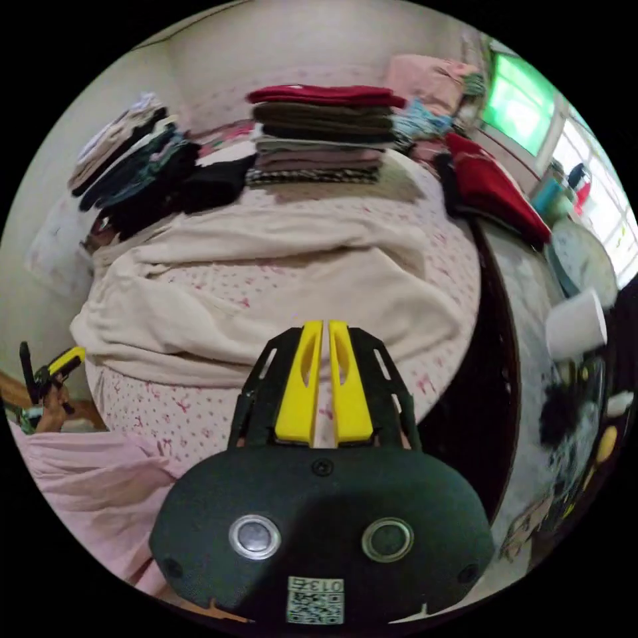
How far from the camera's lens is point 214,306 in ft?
1.290

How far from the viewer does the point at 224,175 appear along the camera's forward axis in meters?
0.498

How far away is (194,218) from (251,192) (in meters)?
0.239

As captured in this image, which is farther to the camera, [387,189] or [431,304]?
[387,189]

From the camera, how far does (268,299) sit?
0.398 metres

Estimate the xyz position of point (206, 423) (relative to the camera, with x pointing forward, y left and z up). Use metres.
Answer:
(0.322, 0.243, -0.206)

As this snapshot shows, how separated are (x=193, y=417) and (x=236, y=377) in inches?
5.86

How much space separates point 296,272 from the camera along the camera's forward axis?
0.425 metres

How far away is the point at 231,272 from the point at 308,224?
0.805ft

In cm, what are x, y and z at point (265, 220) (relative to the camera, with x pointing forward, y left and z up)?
(49.7, 16.7, 31.5)

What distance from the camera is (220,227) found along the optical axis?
50.3 centimetres

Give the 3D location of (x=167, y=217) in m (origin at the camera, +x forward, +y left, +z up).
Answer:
(0.573, 0.673, 0.476)

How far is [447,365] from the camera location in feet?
1.117

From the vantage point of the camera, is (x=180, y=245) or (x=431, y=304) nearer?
(x=431, y=304)

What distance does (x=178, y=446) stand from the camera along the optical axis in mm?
301

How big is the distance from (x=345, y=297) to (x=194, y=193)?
677 millimetres

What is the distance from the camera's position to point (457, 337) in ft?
1.171

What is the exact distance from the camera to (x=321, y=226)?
1.548 ft

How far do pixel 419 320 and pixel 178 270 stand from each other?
26.38 inches

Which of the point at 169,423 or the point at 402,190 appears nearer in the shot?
the point at 169,423

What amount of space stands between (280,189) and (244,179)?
0.541ft
